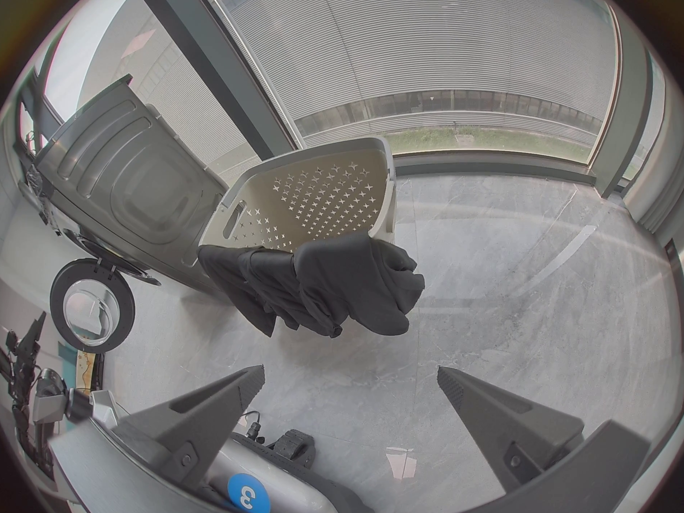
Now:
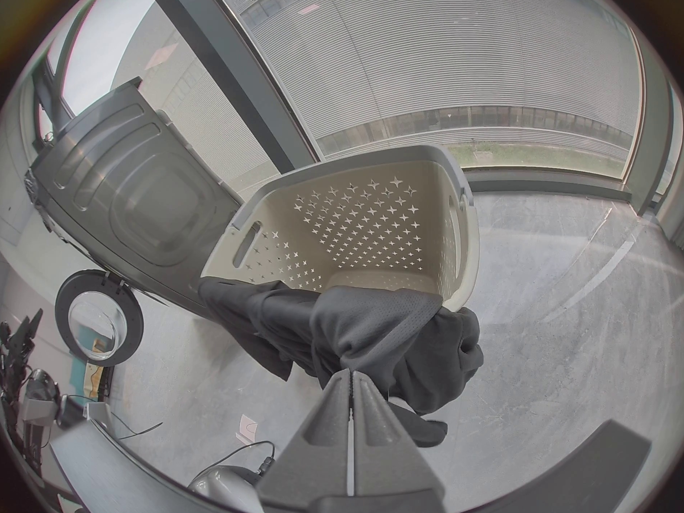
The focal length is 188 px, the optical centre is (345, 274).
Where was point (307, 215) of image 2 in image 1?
[283, 194]
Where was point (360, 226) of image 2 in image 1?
[328, 202]
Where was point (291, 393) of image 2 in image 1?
[275, 350]
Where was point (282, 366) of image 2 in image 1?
[266, 322]
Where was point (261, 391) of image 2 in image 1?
[249, 354]
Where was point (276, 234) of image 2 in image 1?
[258, 211]
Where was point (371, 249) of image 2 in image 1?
[339, 222]
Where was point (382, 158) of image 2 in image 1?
[341, 148]
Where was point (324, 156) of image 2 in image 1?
[303, 137]
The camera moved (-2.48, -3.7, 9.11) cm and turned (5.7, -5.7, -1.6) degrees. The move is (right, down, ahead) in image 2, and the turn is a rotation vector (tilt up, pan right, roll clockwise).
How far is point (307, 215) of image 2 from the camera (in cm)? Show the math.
In image 1: (283, 194)
Lens distortion: small
Corrected for the turn = (283, 194) rotated by (-5.7, 5.7, 1.6) degrees = (307, 216)
Disparity in y = 216 - 215 = 1 px, too small to triangulate
Estimated depth: about 41.7 cm
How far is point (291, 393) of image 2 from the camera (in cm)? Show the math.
In image 1: (275, 350)
Lens distortion: too large to triangulate
Estimated depth: about 47.2 cm
